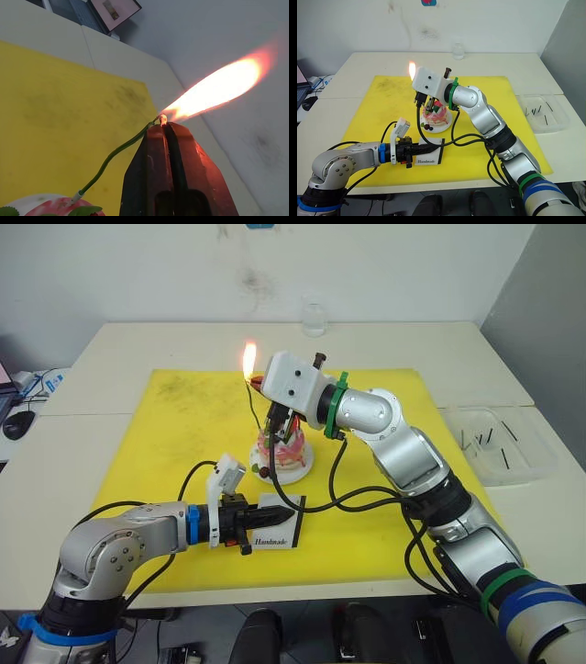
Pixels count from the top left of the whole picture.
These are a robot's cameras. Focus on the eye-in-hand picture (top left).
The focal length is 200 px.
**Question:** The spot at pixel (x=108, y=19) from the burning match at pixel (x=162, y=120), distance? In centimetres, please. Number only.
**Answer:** 102.7

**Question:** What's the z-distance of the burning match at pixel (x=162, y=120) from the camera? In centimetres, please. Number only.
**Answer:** 10.2

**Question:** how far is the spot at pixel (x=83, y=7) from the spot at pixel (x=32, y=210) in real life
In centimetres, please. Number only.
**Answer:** 114.0

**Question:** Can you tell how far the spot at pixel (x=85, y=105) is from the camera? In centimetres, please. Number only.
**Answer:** 34.6

